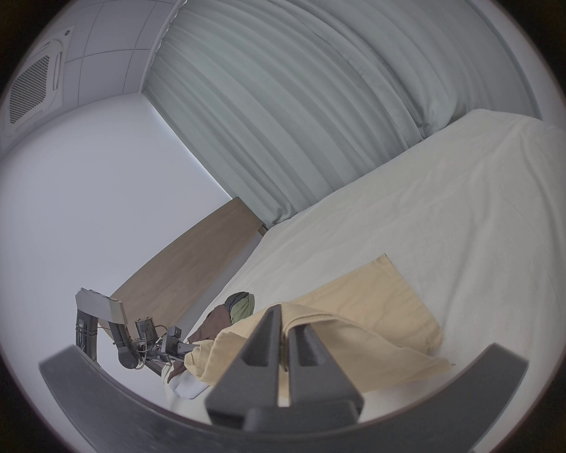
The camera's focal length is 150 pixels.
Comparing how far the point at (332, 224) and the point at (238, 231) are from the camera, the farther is the point at (238, 231).
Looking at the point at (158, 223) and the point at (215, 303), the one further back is the point at (158, 223).
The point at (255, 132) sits 109 centimetres from the camera.
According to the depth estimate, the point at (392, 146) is 80 centimetres from the camera.
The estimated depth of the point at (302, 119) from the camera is 90 centimetres.
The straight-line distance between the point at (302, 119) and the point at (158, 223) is 130 centimetres.
